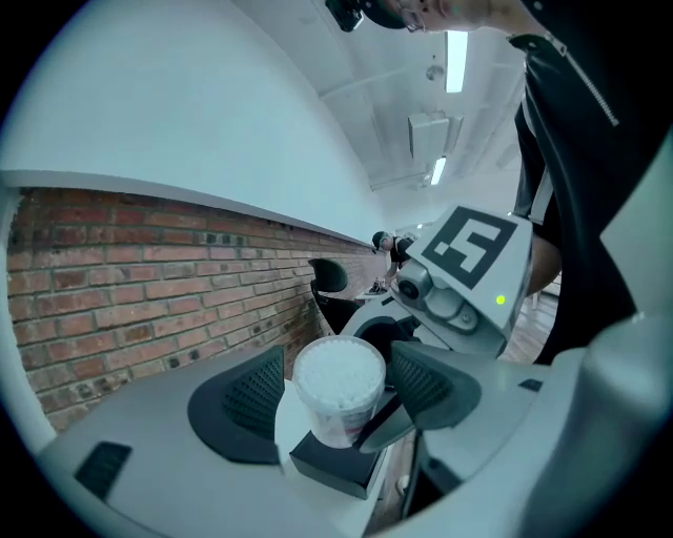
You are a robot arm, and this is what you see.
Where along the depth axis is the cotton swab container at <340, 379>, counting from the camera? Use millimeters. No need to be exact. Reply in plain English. Its depth is about 98 mm.
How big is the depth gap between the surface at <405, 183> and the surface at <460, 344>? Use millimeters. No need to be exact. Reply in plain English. Looks like 3595 mm.
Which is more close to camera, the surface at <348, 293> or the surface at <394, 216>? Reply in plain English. The surface at <348, 293> is closer to the camera.
